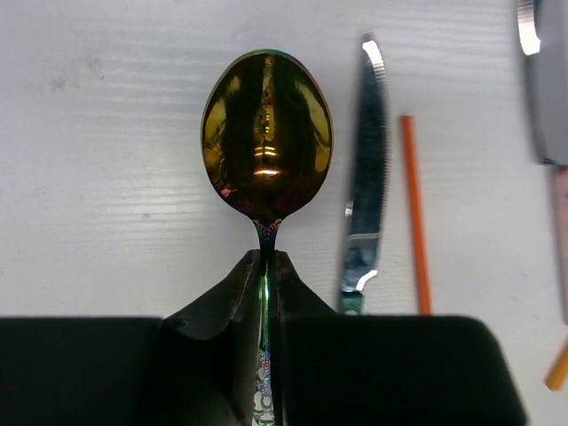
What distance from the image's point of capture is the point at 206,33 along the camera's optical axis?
12.3 centimetres

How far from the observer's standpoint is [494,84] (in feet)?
0.46

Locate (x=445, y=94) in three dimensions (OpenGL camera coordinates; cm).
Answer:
(6.8, 5.1, -14.1)

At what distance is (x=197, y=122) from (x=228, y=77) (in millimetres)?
35

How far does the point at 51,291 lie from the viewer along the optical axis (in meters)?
0.17

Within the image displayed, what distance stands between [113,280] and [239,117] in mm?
109

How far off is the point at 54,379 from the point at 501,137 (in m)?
0.18

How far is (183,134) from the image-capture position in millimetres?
139

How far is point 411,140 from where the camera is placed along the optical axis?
14.8 centimetres

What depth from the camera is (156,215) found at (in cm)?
15.4

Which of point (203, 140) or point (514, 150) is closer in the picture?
point (203, 140)

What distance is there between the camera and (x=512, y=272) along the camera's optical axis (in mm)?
190

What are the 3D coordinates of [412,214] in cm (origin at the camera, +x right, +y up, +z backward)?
(6.3, 0.2, -16.5)

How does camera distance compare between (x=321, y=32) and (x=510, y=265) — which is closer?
(x=321, y=32)

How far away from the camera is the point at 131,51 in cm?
12.4

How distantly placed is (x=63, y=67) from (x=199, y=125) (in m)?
0.05

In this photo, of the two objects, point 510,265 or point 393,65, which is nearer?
point 393,65
